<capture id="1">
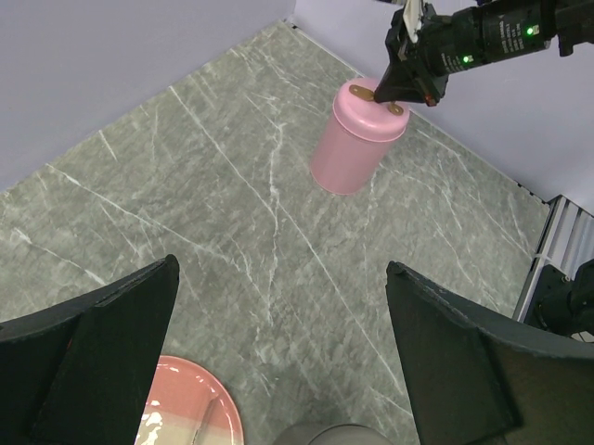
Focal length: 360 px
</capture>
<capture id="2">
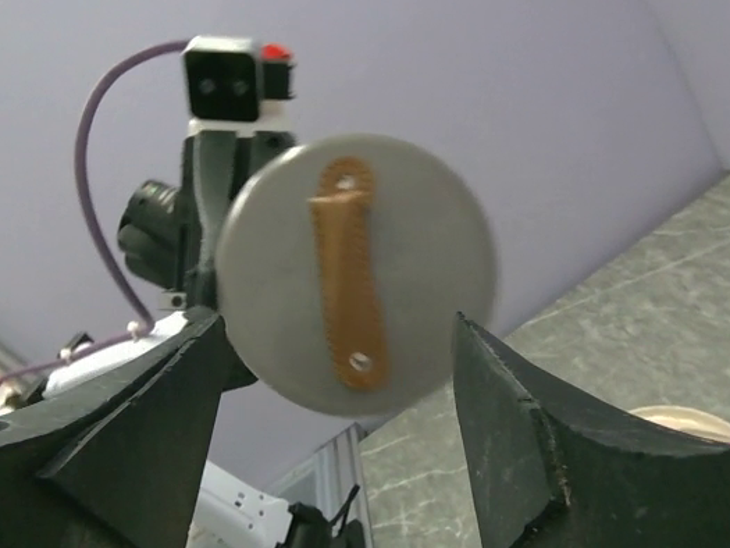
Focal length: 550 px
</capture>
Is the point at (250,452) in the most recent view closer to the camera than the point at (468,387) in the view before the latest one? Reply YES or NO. NO
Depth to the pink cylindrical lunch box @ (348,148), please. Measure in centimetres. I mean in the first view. 53.0
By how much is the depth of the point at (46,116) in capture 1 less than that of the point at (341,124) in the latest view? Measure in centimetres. 26.4
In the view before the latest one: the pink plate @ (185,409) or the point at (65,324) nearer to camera point at (65,324)
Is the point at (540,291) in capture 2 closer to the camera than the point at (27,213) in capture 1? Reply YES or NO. NO
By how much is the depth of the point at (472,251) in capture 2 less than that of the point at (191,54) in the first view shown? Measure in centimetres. 44.4
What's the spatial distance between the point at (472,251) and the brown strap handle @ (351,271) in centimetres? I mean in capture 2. 4.6
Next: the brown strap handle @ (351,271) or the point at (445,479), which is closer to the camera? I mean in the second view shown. brown strap handle @ (351,271)
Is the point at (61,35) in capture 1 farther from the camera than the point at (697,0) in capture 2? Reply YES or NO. NO
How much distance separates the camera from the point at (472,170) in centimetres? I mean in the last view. 79.4
